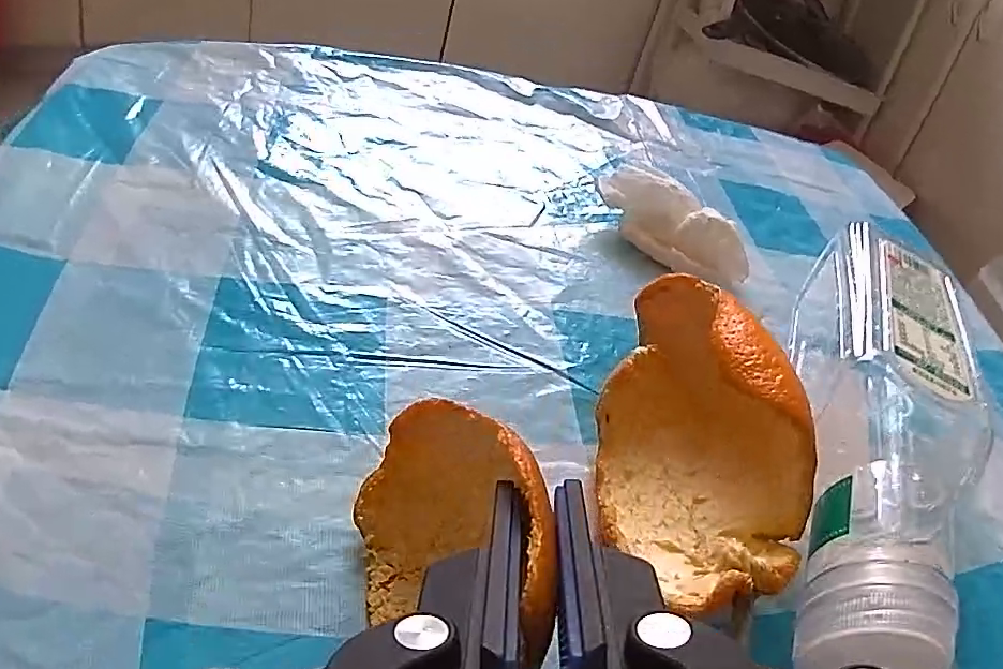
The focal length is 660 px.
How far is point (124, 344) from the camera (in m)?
0.162
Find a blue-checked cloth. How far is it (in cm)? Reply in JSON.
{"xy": [93, 452], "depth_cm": 13.6}
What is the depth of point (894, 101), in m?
0.959
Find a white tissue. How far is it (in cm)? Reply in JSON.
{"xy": [683, 235], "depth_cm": 25.0}
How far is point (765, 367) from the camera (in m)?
0.157
